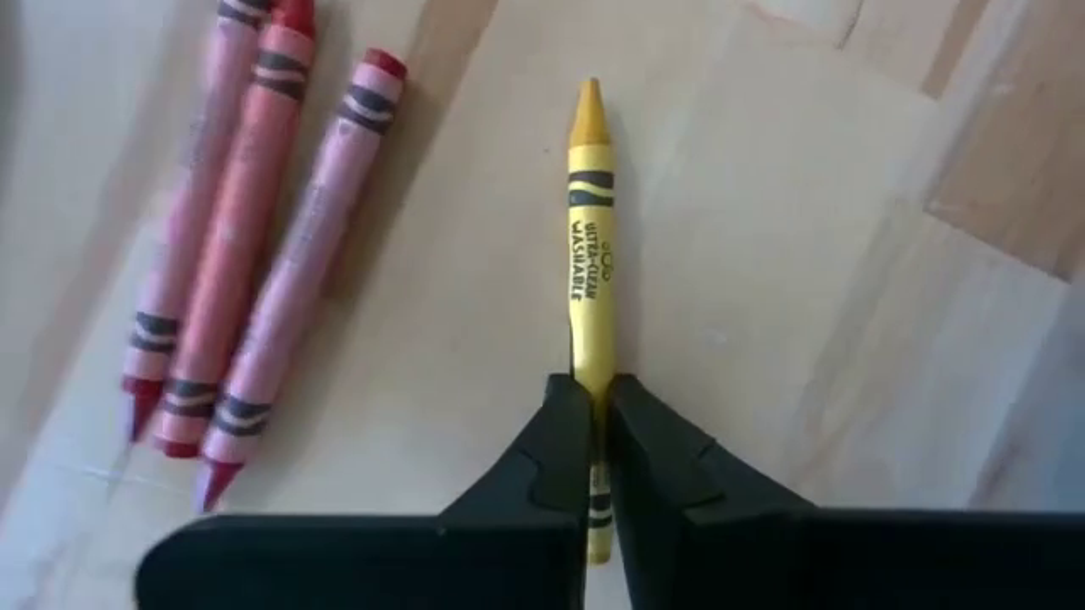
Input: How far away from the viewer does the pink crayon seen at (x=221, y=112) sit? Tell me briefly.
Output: 9.6 cm or so.
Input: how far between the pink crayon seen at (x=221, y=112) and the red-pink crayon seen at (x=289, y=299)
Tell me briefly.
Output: It's about 3.5 cm.
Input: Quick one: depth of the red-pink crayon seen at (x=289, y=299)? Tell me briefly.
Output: The depth is 9.6 cm.
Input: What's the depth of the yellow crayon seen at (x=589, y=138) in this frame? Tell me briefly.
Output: It's 9.7 cm away.
